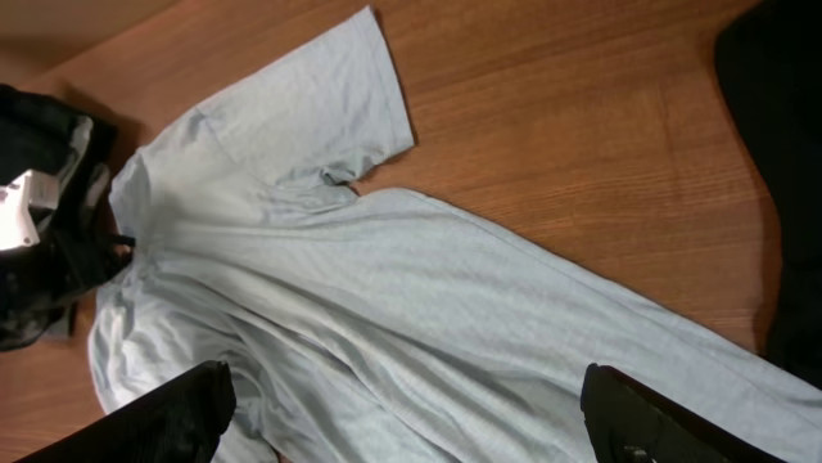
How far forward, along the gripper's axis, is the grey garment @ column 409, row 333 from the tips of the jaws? 8.6 in.
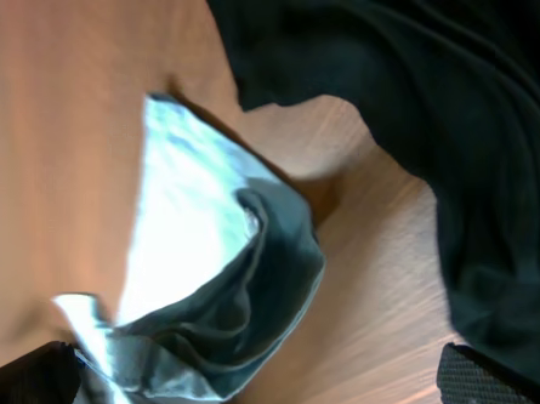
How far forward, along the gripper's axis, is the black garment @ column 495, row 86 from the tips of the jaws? 3.0 in.
